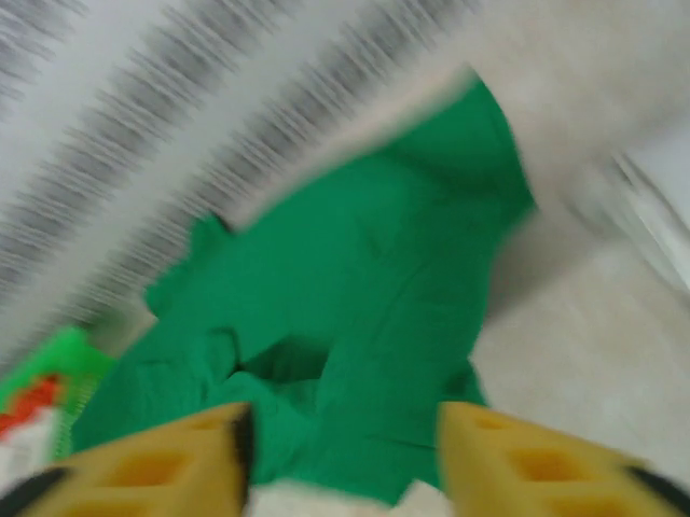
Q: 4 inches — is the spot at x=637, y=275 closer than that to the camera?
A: no
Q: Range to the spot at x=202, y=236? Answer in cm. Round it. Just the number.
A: 60
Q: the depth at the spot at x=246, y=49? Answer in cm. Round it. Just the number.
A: 45
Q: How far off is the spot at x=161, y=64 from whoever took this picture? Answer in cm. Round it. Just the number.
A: 44
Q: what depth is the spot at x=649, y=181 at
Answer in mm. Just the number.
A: 253
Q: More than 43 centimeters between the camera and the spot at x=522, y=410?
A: no
